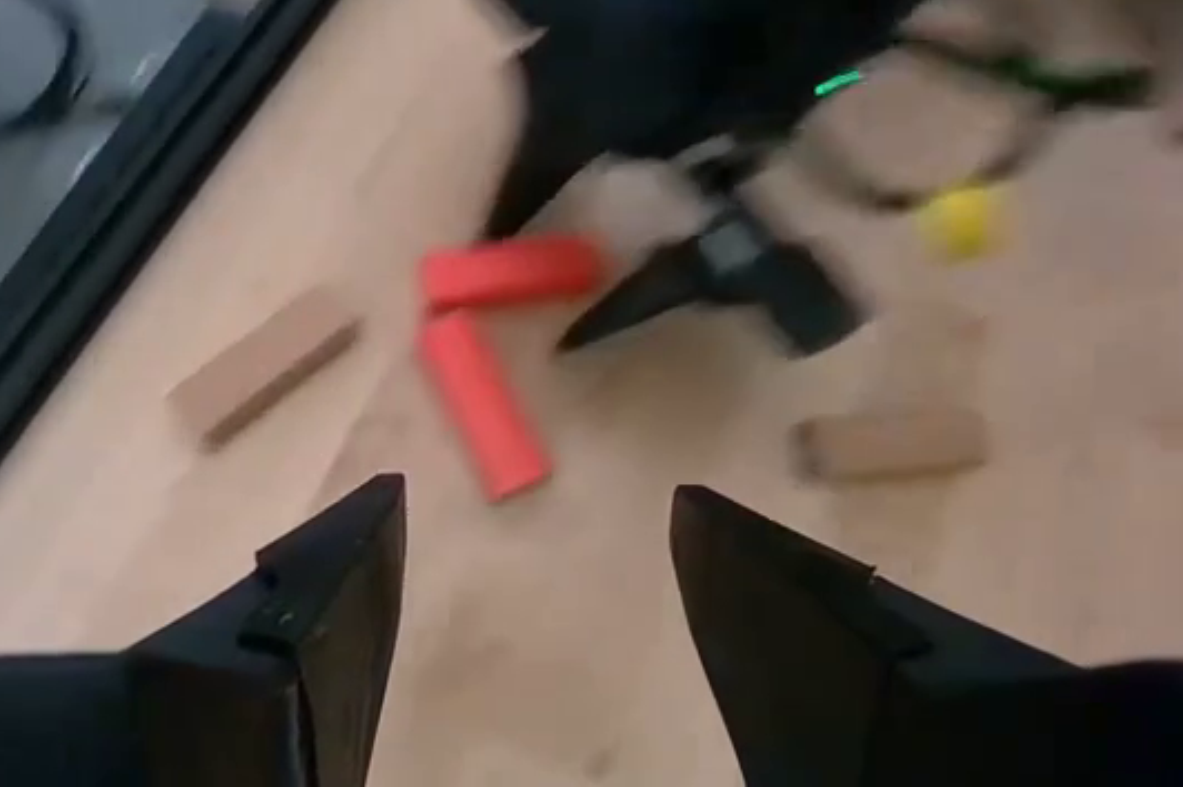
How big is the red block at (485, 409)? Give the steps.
True size: about 7.7 cm
Edges: (439, 316), (523, 487)
Size in pixels = sqrt((523 - 439)^2 + (487 - 316)^2) = 191 px
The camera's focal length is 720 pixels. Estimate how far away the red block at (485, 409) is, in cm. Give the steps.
Distance from the camera = focal length * true size / size in pixels = 720 * 7.7 / 191 = 29.0 cm
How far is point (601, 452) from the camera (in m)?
0.292
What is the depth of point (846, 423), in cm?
29.0
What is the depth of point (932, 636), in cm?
6.3
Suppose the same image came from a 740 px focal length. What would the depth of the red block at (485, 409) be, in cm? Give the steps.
Distance from the camera = focal length * true size / size in pixels = 740 * 7.7 / 191 = 29.8 cm
